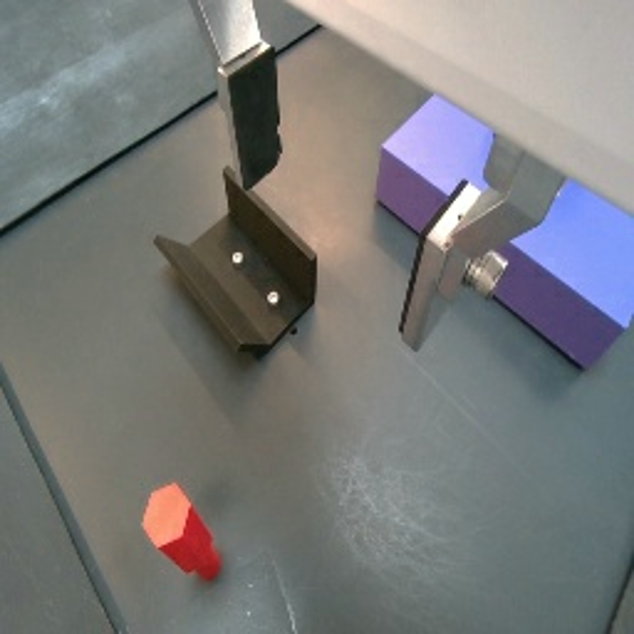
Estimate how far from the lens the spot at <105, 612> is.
Close to 24.3cm.
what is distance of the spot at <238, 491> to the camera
Close to 28.7cm.
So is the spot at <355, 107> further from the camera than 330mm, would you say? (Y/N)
Y
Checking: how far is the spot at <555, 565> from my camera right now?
About 26.5cm.
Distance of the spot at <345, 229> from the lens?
Approximately 40.2cm.
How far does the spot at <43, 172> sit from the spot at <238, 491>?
Straight line: 34.1cm.
